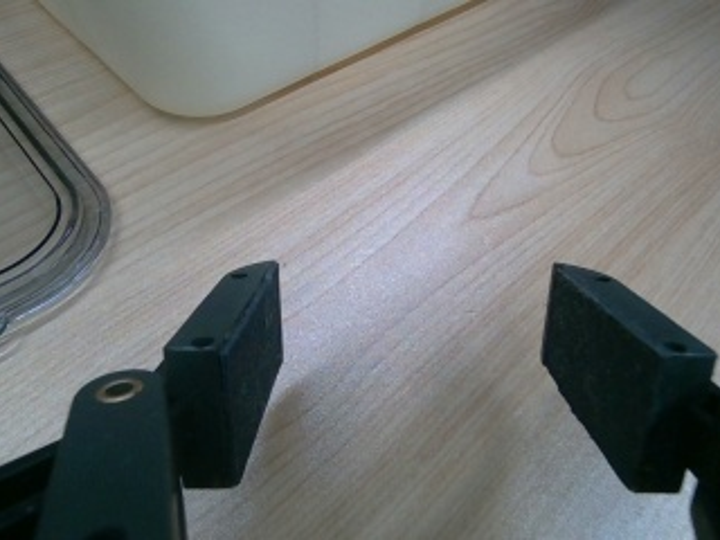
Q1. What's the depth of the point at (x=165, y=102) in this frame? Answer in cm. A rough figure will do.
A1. 16 cm

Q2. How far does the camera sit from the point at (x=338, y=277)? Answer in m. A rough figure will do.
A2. 0.13 m

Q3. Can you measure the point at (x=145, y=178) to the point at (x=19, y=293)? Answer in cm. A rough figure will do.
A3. 5 cm

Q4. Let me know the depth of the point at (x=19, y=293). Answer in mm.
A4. 123 mm

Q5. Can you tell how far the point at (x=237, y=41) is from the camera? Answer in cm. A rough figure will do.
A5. 15 cm

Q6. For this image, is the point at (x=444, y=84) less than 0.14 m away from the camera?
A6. no

